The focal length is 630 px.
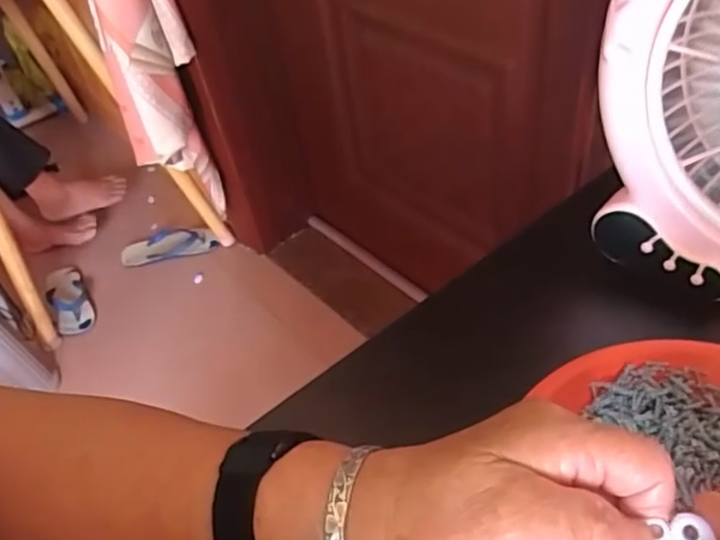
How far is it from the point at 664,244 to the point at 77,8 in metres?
1.177

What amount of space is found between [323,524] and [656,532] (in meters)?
0.119

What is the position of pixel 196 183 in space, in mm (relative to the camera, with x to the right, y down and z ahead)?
(-377, -201, 1486)

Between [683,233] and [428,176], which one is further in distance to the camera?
[428,176]

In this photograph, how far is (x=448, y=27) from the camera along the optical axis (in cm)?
94.1

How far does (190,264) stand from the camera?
1.598 meters

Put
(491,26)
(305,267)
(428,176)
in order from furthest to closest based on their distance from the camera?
(305,267) > (428,176) > (491,26)

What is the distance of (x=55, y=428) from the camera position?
0.294m

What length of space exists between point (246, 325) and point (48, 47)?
1278mm

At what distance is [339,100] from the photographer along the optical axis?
141.2cm

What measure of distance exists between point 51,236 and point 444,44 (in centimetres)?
119.8

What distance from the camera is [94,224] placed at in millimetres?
1654

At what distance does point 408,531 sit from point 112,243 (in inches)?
62.49

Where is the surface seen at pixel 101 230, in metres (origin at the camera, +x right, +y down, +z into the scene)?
(-0.660, -0.102, 1.661)

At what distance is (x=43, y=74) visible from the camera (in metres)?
2.189

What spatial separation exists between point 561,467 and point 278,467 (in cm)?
11.0

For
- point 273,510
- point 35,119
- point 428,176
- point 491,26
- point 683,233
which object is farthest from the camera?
point 35,119

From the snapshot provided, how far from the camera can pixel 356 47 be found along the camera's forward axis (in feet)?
3.755

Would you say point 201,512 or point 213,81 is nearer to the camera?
point 201,512

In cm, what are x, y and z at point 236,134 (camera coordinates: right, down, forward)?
(-32.6, -36.0, 169.8)

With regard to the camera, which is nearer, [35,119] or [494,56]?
[494,56]

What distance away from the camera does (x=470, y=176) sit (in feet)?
3.702

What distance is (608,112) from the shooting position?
36.4 centimetres
